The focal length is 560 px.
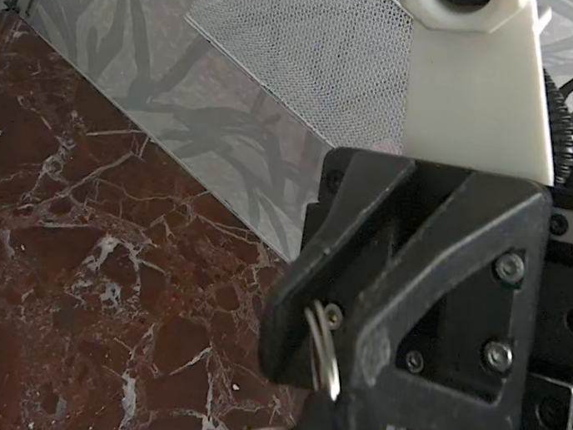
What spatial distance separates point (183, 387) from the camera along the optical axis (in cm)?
60.3

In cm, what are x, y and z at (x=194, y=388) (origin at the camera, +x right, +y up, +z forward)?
(-8.8, -15.4, 61.1)

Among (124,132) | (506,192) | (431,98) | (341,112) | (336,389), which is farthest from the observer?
(124,132)

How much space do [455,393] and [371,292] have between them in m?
0.040

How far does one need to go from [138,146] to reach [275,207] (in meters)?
0.214

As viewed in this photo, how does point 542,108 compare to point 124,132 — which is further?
point 124,132

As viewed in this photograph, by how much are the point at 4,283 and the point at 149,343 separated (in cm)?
14.5

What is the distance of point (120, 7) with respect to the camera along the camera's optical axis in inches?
31.24

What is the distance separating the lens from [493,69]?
163 mm

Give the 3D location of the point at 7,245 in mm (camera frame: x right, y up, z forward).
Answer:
(-267, -21, 584)

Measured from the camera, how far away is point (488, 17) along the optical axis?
14.6 centimetres

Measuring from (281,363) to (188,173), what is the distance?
695mm

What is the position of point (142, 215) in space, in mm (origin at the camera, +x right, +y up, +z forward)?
(-169, 6, 703)

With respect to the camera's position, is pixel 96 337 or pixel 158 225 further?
pixel 158 225

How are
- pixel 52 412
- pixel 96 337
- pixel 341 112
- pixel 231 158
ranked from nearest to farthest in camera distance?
pixel 52 412 → pixel 96 337 → pixel 341 112 → pixel 231 158

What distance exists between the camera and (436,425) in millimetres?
133

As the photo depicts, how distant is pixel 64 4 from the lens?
823 millimetres

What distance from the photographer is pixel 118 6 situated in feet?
2.602

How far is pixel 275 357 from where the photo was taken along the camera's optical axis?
11.3 cm

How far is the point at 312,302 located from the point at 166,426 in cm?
49.3

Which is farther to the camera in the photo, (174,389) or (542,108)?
(174,389)

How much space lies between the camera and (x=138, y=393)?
1.884 ft

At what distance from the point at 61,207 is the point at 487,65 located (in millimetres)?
570
